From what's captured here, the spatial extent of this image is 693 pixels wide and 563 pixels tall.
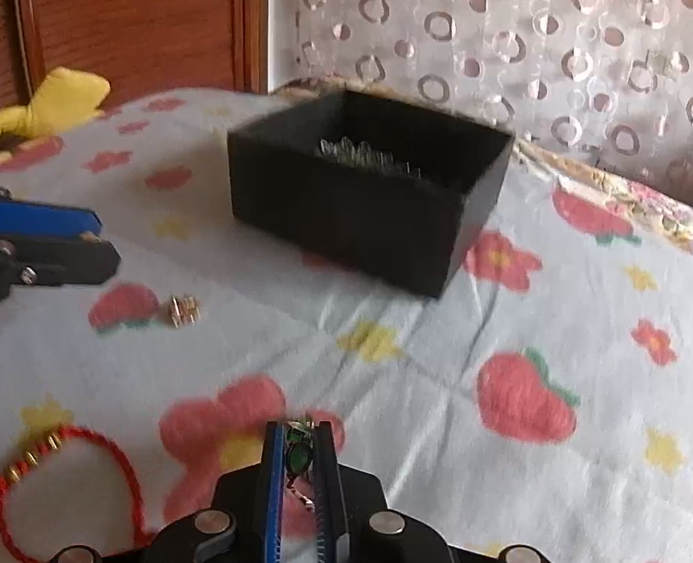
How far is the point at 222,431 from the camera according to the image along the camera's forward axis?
0.471ft

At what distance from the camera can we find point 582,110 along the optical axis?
166.2 cm

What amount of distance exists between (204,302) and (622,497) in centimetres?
20.0

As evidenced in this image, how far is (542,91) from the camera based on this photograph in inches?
67.04

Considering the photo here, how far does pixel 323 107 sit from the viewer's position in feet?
0.919

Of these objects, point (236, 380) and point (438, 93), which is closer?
point (236, 380)

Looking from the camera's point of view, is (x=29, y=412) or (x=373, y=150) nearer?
(x=29, y=412)

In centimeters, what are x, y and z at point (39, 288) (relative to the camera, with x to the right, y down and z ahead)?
(-16.0, 0.0, 19.0)

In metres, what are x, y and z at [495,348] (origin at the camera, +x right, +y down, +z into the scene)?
(0.067, 0.029, 0.189)

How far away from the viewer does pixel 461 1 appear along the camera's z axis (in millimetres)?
1620

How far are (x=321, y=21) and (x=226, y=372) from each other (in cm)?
222.5

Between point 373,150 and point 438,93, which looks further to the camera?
point 438,93

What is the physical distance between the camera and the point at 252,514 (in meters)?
0.078

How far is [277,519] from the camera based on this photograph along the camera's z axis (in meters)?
0.079

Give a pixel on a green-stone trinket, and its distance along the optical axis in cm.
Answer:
[299, 455], 11.3 cm

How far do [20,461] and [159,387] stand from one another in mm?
64

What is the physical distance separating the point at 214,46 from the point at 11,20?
63.7 cm

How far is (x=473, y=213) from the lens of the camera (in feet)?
0.656
